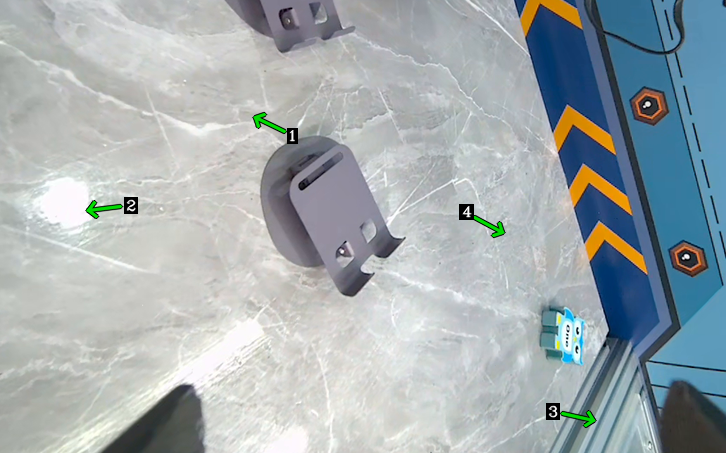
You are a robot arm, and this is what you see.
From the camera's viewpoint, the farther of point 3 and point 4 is point 3.
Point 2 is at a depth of 26 cm.
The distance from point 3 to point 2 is 56 cm.
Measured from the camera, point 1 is 31 cm away.
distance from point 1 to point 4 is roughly 28 cm
